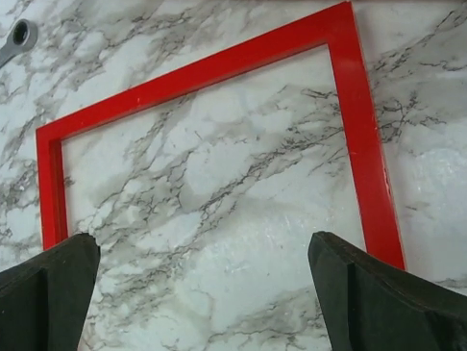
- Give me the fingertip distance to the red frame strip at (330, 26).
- ~0.191m.
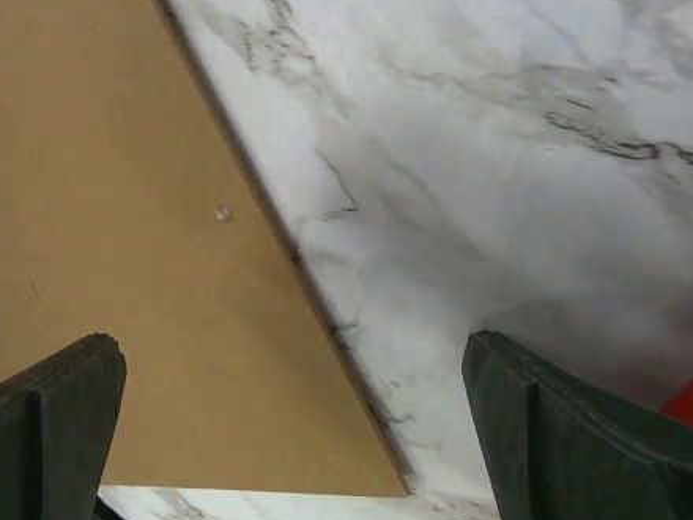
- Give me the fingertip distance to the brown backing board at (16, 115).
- ~0.132m.
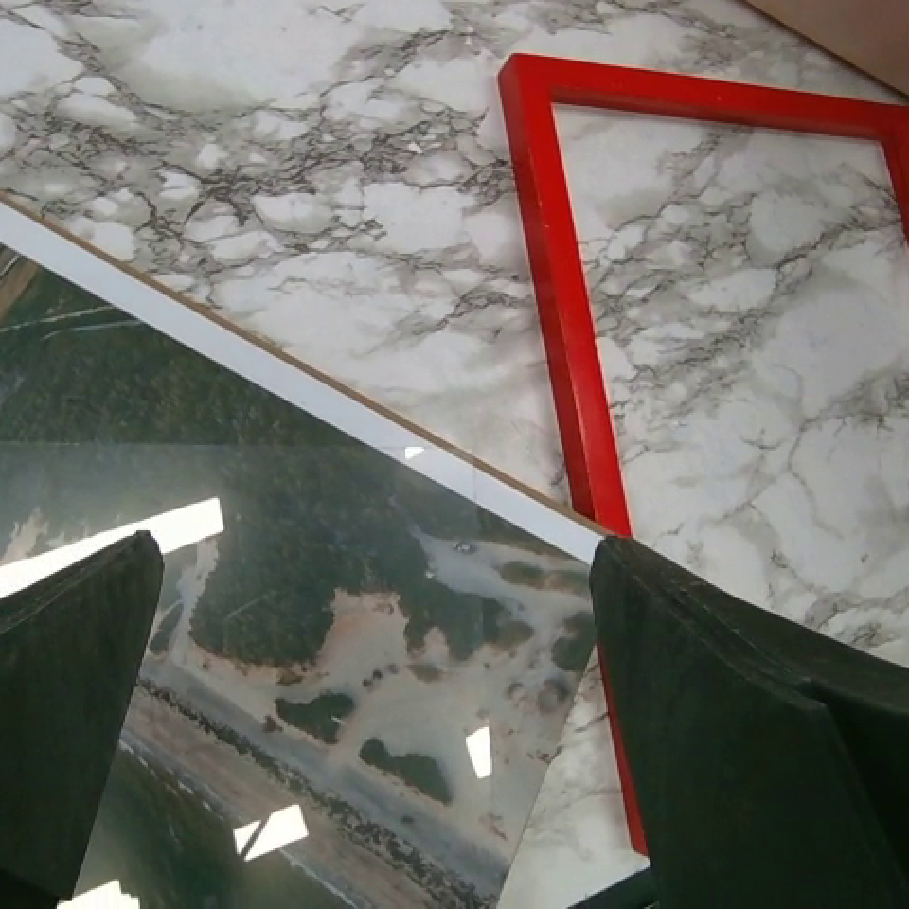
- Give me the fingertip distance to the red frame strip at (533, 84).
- ~0.367m.
